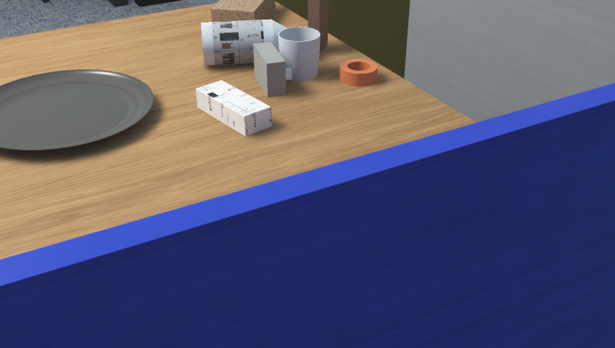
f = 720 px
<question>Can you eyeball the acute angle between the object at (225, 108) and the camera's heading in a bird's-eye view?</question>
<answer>40 degrees</answer>
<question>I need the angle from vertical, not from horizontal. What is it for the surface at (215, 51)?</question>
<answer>2 degrees</answer>
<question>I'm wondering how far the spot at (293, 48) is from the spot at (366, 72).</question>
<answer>10.4 cm</answer>
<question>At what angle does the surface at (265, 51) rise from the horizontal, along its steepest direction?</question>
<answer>0 degrees</answer>
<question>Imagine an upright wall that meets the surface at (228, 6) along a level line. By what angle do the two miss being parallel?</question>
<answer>89 degrees</answer>
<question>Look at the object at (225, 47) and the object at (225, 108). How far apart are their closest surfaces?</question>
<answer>9.2 cm</answer>
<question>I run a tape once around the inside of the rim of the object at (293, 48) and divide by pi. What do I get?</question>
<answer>5.5 cm</answer>
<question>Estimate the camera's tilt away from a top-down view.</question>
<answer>59 degrees</answer>
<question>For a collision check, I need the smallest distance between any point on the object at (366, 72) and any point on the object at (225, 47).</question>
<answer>7.0 cm</answer>
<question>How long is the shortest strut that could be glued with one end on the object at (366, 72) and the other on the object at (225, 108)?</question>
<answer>15.4 cm</answer>
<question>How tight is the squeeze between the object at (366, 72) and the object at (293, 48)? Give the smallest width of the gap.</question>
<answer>3.1 cm</answer>
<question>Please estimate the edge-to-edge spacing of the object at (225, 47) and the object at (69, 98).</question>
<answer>10.0 cm</answer>
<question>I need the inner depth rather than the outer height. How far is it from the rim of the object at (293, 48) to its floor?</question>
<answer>5.0 cm</answer>
